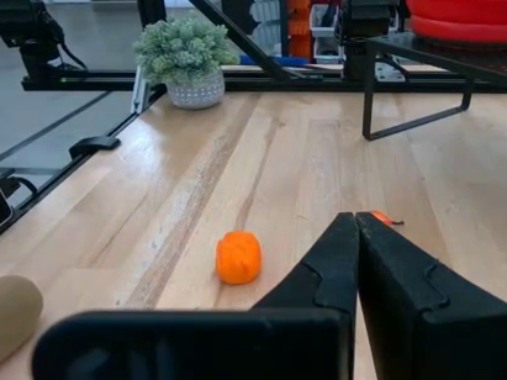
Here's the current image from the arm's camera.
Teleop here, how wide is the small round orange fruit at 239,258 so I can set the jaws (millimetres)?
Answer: about 35 millimetres
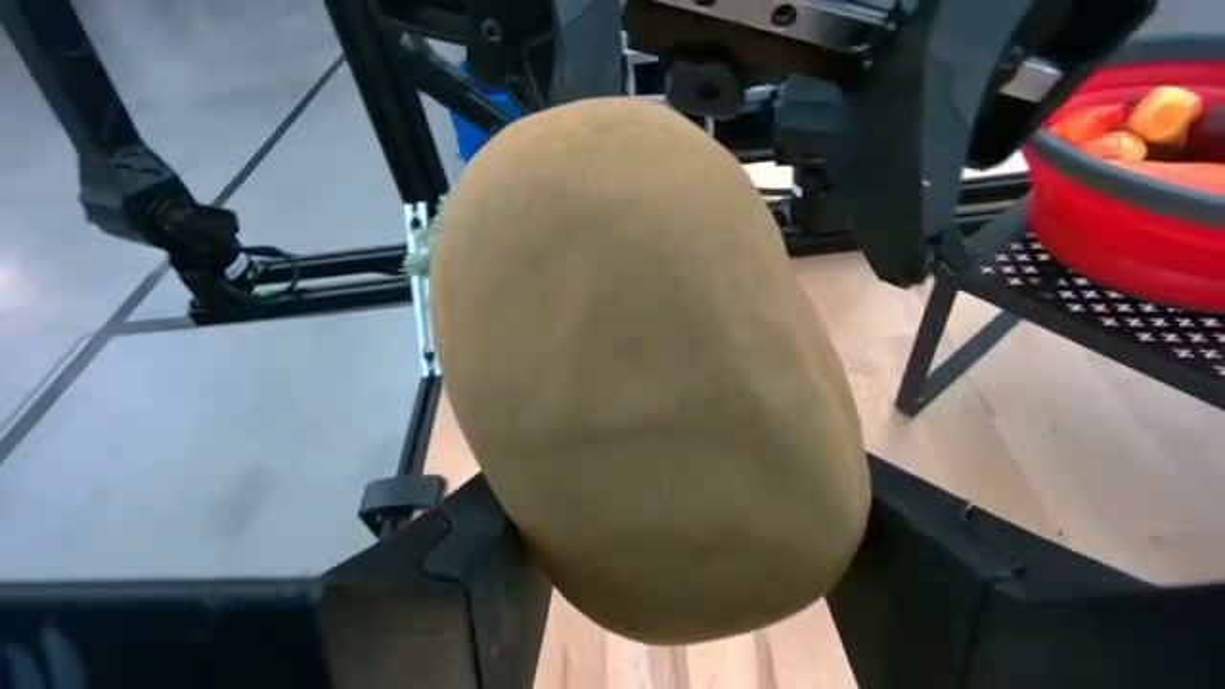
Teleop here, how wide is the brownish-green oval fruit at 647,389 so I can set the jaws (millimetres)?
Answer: about 43 millimetres
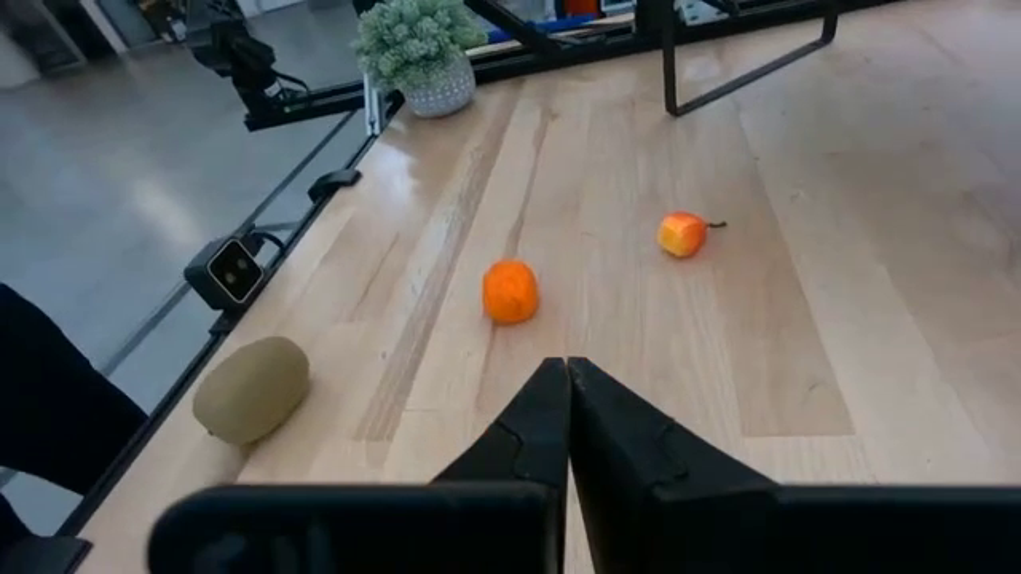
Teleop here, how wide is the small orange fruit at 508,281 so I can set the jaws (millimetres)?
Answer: about 34 millimetres
